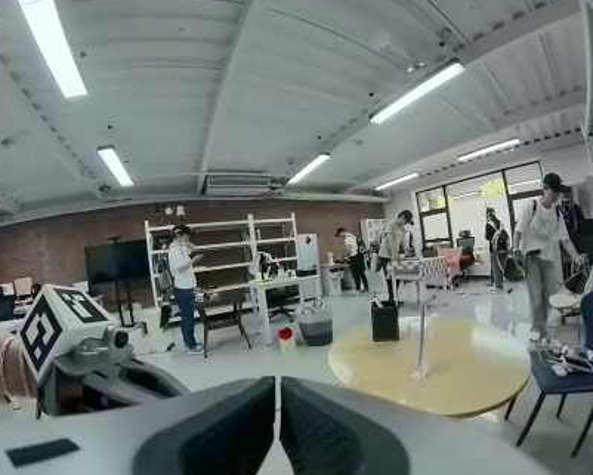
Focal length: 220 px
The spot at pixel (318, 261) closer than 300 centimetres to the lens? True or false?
False.

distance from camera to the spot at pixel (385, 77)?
231 centimetres.

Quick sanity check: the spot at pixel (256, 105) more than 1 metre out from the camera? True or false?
True.

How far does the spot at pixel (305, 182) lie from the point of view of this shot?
528 centimetres.

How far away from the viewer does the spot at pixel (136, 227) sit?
394 centimetres.

